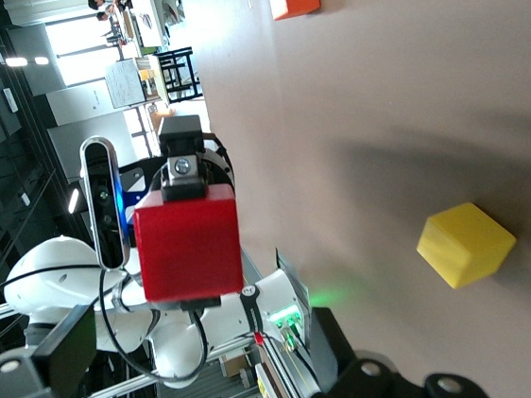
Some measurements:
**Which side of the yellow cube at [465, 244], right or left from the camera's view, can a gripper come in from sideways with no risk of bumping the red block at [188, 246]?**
right

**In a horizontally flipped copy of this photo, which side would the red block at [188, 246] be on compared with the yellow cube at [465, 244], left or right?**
right

